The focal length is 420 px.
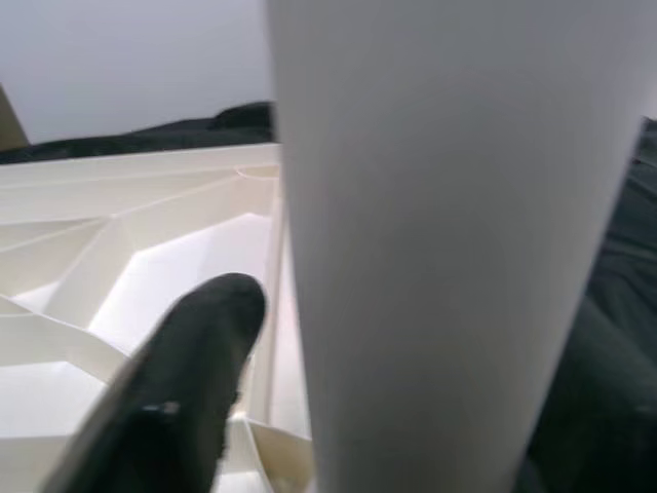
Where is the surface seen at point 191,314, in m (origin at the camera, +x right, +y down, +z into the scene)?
(-0.025, 0.013, 0.074)

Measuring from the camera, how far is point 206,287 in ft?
0.288

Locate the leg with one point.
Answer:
[441,247]

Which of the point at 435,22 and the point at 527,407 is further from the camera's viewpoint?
the point at 527,407

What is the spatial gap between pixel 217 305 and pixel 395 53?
0.182ft

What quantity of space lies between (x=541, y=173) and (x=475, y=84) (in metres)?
0.014

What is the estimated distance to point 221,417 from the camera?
0.067 metres

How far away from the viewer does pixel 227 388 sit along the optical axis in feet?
0.227

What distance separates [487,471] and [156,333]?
0.058 meters

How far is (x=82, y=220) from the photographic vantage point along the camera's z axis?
10.42 inches

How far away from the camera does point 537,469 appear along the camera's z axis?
6.3 cm

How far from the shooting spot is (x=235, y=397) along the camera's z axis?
0.073 m

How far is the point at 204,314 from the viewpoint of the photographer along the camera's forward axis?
0.074m

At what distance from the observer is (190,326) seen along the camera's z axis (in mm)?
71

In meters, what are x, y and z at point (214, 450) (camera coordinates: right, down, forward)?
(-0.018, 0.033, 0.065)
